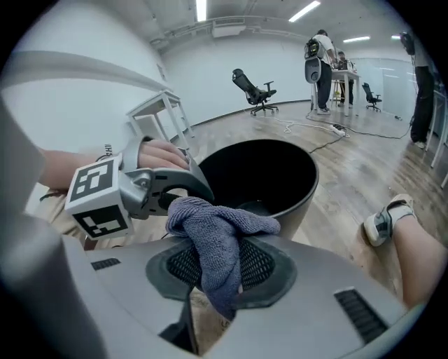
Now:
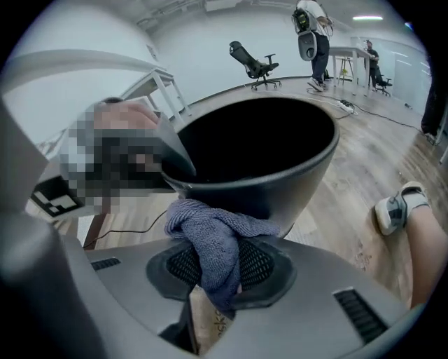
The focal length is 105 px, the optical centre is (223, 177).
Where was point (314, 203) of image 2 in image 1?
[308, 225]
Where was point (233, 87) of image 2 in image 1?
[234, 112]
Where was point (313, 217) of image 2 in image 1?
[308, 237]
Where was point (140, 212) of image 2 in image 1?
[143, 229]
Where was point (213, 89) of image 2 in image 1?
[215, 112]
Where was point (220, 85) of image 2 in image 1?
[222, 110]
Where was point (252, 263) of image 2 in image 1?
on the gripper
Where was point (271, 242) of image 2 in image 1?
on the gripper
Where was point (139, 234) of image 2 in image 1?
hidden
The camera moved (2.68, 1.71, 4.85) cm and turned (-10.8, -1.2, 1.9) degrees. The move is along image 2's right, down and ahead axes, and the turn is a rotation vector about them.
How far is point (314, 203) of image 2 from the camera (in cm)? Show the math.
Match in image 1: (308, 225)
Lens distortion: too large to triangulate
Estimated depth ≈ 23.7 cm
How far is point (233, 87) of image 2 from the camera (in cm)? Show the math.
Match in image 1: (234, 112)
Lens distortion: too large to triangulate
Estimated depth ≈ 277.7 cm
